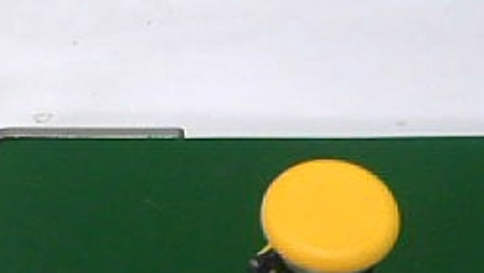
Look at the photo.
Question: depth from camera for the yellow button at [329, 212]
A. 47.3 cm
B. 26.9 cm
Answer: B

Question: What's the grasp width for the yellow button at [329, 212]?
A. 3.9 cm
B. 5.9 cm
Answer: A

